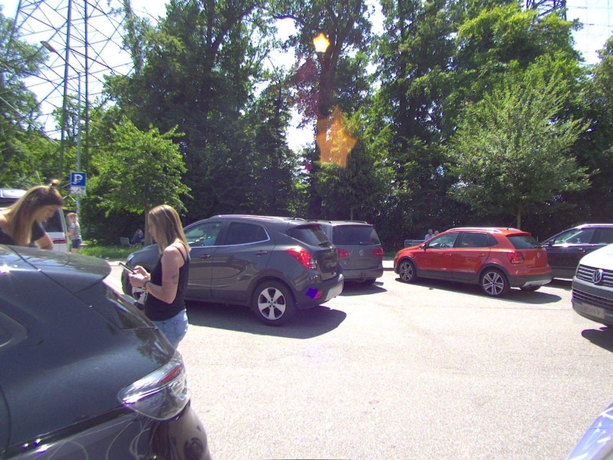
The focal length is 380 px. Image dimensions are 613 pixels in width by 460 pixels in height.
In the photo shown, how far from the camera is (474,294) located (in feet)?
27.5

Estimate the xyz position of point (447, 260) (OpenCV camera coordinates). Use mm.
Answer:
(3453, 712, 9291)

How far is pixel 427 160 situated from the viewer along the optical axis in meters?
25.0

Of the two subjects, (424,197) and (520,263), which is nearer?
(520,263)

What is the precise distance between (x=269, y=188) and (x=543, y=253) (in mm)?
21136

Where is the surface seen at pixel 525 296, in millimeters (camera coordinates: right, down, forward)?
(4726, 1372, 8207)

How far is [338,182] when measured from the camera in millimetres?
18296

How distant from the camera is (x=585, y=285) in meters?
5.30

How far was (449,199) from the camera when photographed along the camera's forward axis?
23.9 metres

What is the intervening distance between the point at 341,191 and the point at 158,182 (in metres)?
8.52

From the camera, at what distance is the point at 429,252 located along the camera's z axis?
9.77 m

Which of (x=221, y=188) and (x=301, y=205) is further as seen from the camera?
(x=301, y=205)

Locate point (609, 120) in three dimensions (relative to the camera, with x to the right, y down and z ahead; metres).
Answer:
(16.33, -5.67, 20.34)

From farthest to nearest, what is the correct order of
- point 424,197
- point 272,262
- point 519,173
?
point 424,197 > point 519,173 > point 272,262

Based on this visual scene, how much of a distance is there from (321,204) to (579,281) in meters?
24.7

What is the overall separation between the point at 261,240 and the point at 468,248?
17.6 feet

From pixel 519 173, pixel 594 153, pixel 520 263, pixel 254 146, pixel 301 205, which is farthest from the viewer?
pixel 301 205

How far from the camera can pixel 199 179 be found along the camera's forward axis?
26.7 m

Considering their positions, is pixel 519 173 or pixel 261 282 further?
pixel 519 173

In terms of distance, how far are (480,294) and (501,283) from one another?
50cm

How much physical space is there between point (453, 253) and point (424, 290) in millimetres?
1154

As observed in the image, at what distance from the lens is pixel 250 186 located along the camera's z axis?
26461mm

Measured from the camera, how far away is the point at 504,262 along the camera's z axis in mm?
8108
